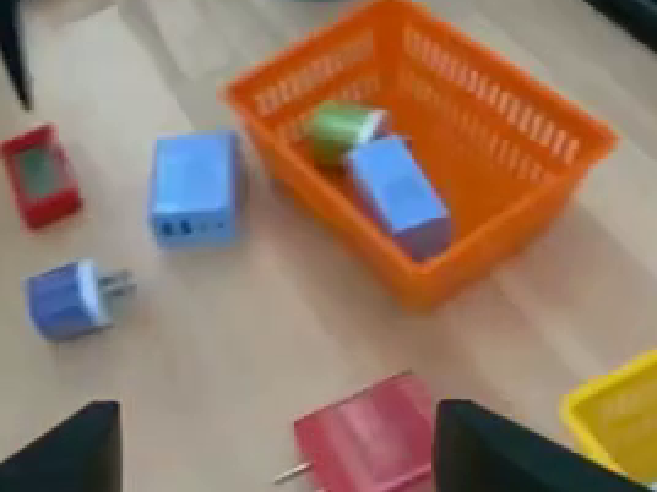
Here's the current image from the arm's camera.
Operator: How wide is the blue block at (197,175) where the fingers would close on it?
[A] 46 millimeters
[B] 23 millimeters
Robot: A
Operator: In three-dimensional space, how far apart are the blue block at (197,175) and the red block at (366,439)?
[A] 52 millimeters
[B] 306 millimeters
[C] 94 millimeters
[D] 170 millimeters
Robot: D
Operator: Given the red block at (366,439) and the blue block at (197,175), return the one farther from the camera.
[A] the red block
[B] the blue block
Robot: B
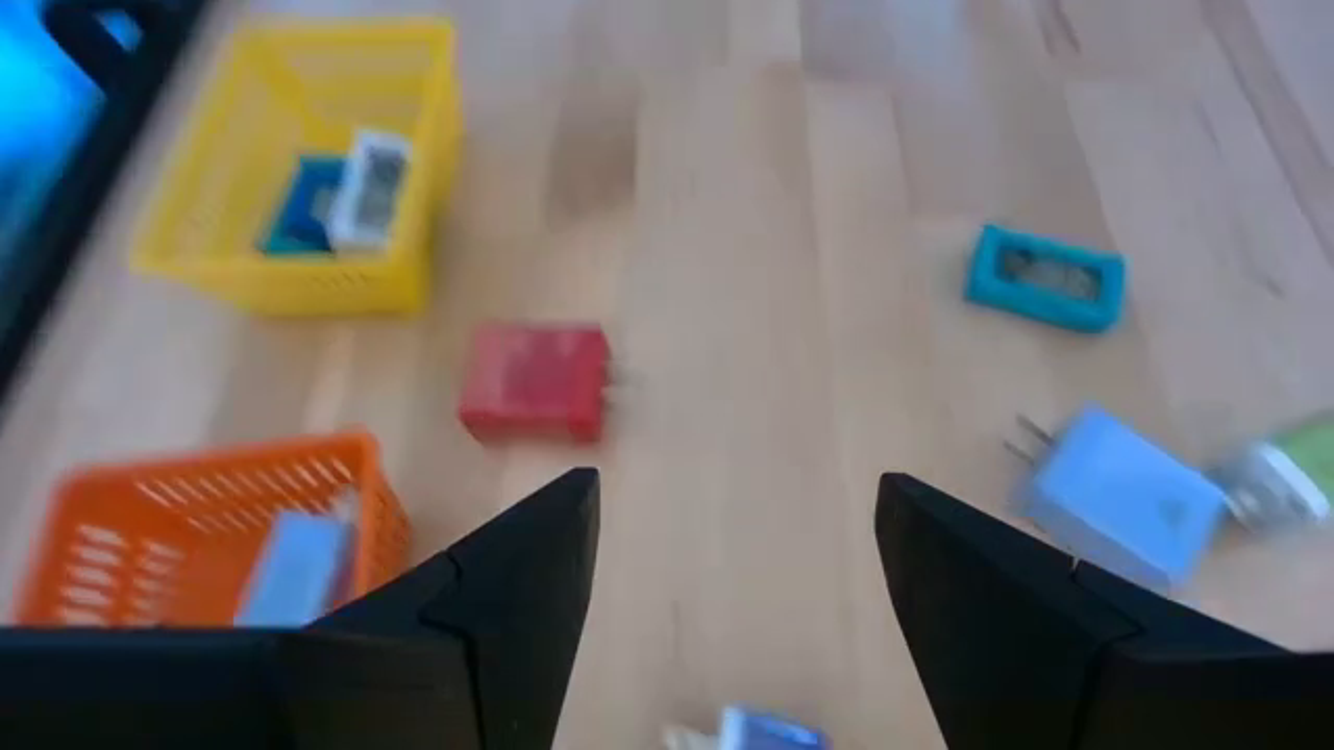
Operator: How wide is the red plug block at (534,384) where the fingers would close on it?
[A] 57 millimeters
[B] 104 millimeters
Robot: A
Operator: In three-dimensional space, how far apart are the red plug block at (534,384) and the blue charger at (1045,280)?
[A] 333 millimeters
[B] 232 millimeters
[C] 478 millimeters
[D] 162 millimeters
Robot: B
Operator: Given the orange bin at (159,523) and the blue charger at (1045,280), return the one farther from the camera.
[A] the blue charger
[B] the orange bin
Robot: A
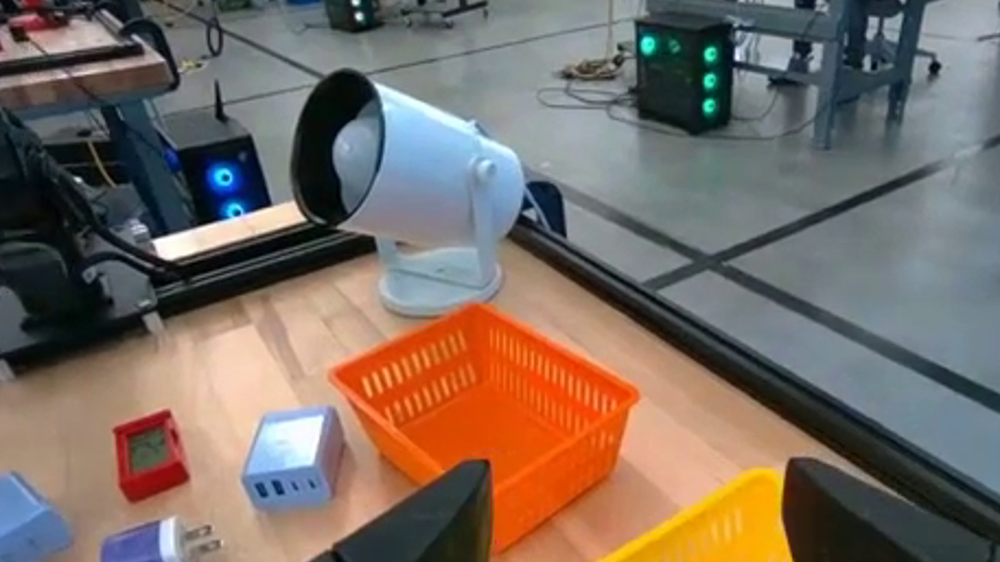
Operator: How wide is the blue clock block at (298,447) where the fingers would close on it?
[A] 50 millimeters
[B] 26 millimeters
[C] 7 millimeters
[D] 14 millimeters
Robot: A
